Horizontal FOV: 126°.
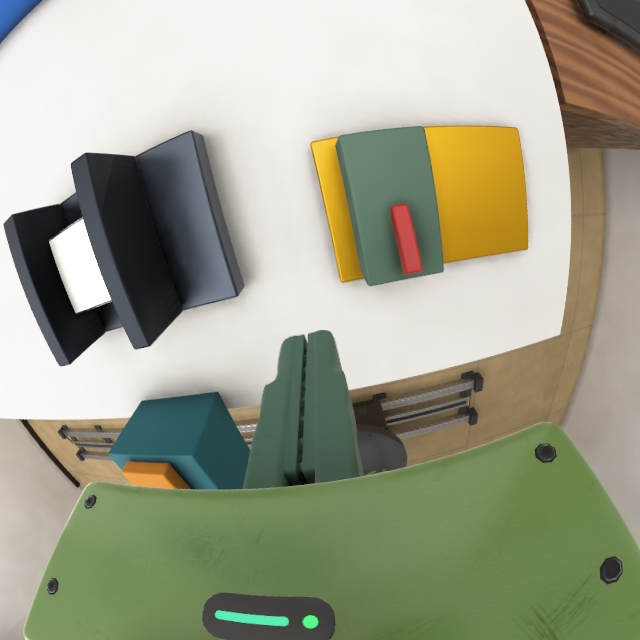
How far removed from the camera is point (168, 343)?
9.23 inches

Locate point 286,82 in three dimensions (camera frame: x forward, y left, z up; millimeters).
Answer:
(150, 23, 161)

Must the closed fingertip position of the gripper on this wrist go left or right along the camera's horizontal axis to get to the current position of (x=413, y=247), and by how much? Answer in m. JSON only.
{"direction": "right", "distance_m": 0.054}

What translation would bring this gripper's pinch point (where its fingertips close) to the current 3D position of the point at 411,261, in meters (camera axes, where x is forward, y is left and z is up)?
(0.002, -0.053, 0.038)

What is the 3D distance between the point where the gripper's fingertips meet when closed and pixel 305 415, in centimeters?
7.0

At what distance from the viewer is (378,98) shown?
156 mm

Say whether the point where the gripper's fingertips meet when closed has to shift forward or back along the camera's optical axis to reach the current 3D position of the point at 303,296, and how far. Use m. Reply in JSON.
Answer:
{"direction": "forward", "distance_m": 0.072}

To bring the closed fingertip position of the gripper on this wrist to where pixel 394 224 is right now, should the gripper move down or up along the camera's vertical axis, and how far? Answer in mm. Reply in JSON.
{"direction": "up", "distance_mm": 59}

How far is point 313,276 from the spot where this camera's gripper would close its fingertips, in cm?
7.6

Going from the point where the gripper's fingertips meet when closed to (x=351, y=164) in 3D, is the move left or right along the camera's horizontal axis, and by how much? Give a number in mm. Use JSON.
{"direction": "right", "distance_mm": 21}

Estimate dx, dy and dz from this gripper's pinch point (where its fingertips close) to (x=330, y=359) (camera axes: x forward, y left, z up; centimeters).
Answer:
(-4.3, -0.8, -0.7)

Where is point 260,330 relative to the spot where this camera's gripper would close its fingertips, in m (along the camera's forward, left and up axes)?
(0.084, 0.044, -0.001)

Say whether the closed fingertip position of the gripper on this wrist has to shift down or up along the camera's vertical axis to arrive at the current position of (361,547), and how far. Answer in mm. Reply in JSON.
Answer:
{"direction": "down", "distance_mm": 25}

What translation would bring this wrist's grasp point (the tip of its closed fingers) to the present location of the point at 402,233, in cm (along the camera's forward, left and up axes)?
(0.0, -4.8, 5.3)

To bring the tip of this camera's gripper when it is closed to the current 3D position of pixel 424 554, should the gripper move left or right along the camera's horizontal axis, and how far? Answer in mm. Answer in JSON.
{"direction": "right", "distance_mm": 18}

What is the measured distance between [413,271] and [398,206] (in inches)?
1.44

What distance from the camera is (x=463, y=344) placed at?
0.239 meters

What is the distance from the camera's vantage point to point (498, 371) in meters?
1.175
